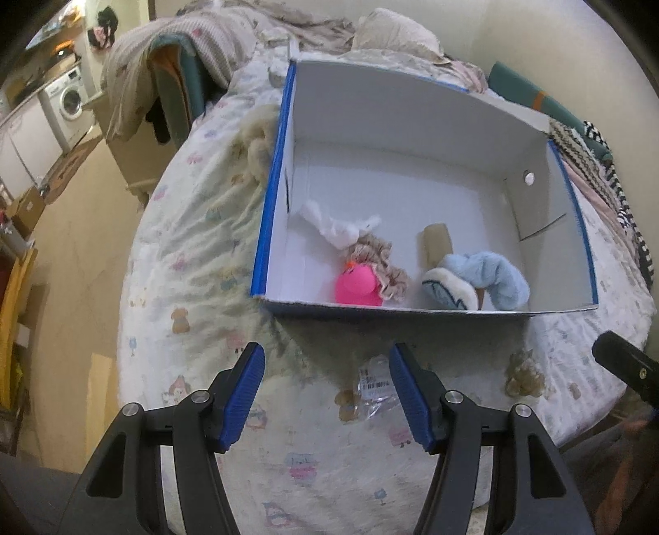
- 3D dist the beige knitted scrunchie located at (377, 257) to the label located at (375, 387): 12.0 centimeters
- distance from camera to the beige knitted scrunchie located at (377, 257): 23.8 centimeters
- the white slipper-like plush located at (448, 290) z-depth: 21.5 centimeters
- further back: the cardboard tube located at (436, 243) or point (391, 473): the cardboard tube located at (436, 243)
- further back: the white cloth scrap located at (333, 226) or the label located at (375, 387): the white cloth scrap
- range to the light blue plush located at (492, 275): 20.4 centimeters
